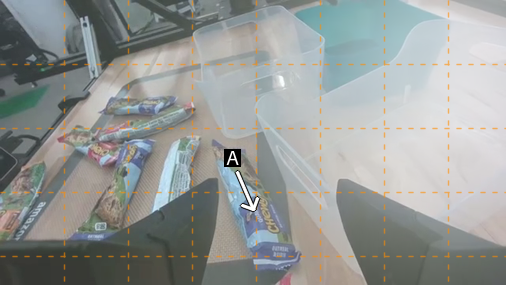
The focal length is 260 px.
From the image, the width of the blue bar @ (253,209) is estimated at 3.1 cm.
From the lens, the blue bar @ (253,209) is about 19.0 cm away.
